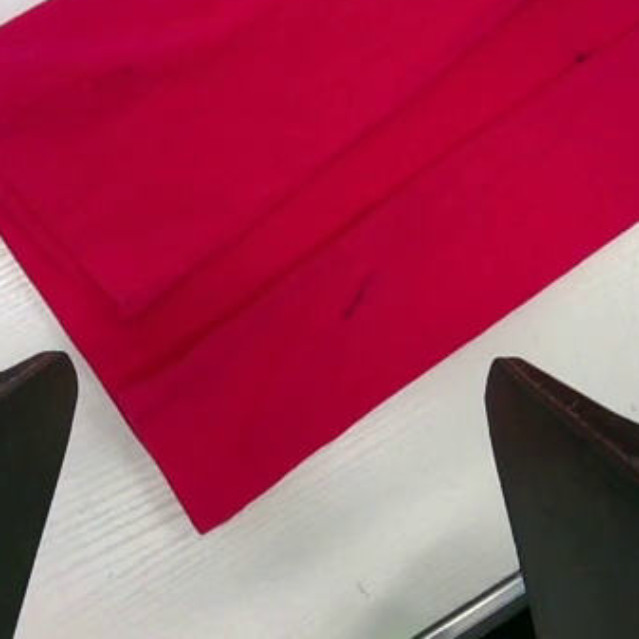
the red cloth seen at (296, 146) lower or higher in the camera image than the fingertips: higher
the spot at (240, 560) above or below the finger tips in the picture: below
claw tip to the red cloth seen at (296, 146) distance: 201 mm
